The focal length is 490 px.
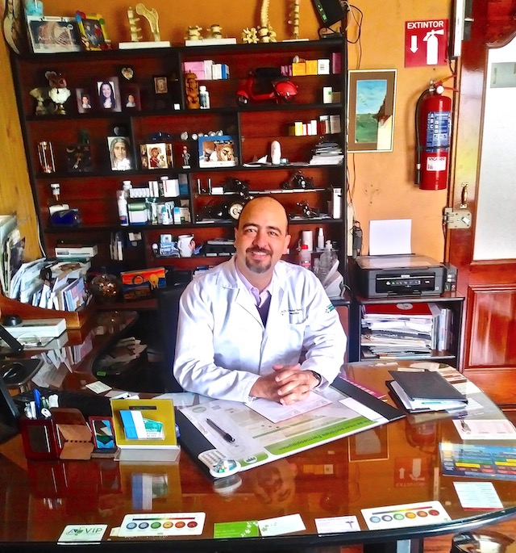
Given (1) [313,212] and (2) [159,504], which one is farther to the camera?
(1) [313,212]

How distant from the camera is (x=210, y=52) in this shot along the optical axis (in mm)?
2781

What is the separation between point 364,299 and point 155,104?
1659 millimetres

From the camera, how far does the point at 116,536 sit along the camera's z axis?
0.98 meters

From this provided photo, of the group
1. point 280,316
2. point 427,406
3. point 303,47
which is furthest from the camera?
point 303,47

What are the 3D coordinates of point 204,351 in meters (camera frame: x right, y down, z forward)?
(-0.19, 0.26, 1.71)

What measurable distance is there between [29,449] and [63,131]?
2.30m

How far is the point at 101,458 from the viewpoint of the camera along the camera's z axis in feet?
4.05

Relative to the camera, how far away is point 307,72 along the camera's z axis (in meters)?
2.82

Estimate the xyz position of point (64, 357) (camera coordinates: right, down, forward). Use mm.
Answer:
(-808, 336, 2057)

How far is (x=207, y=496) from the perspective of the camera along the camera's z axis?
3.53ft

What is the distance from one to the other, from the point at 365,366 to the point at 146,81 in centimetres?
216

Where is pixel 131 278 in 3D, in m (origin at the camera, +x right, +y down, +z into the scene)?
(-0.75, 0.01, 2.93)

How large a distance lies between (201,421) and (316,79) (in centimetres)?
226

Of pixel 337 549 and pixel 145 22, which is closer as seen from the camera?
pixel 337 549

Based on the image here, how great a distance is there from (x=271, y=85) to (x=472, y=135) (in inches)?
48.5

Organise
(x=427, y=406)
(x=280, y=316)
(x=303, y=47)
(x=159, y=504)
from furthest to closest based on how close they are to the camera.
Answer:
(x=303, y=47) → (x=280, y=316) → (x=427, y=406) → (x=159, y=504)

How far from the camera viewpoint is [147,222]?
3004mm

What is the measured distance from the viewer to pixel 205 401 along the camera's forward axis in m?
1.50

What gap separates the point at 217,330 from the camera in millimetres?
1813

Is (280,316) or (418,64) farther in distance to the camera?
(418,64)

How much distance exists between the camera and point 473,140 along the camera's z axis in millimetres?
2951

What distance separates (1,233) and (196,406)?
1573mm
